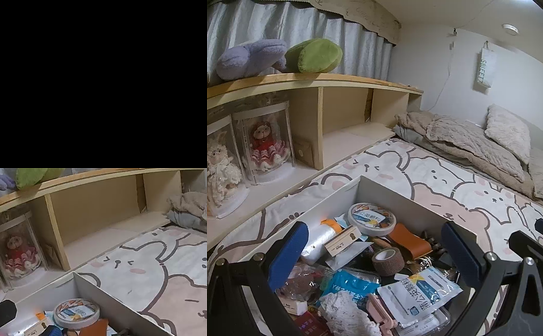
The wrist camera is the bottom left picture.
In this image, is the surface at (127, 311) over 17 in away from the camera? True or false?
Answer: false
How much farther than the surface at (42, 190) is the surface at (127, 204) from the camera? Round it.
Answer: 22 in
From the surface at (42, 190), how far is the surface at (114, 282)? Round it.
Answer: 13 in
Which of the two, the surface at (174, 304) or the surface at (114, 282), is further from the camera?
Answer: the surface at (114, 282)
Depth estimate for the surface at (1, 253), please. Round it.
Answer: 21 in
